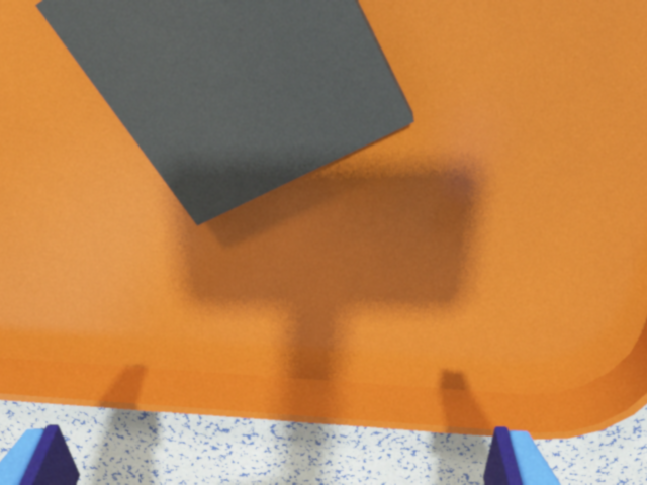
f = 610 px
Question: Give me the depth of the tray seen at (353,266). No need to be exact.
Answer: 14 cm

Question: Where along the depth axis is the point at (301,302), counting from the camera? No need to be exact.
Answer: 15 cm

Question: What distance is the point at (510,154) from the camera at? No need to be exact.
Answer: 13 cm

